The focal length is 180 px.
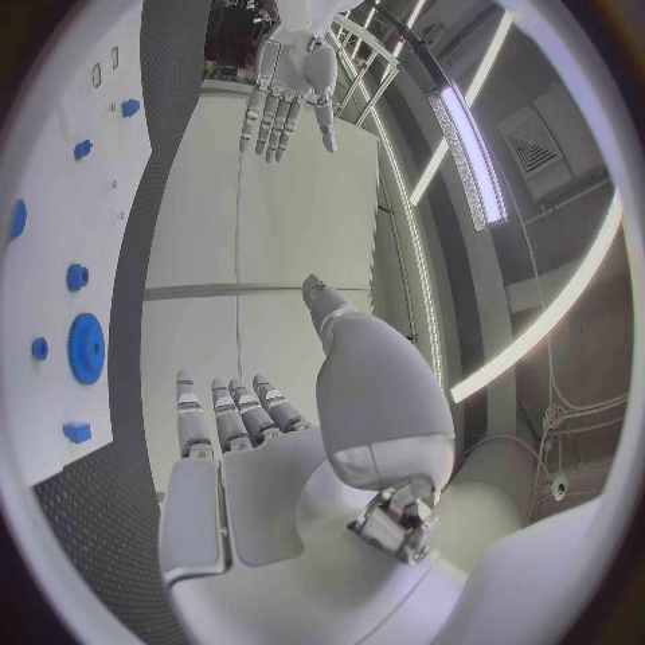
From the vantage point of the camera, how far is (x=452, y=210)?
4.569 ft

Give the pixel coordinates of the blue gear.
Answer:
[86, 347]
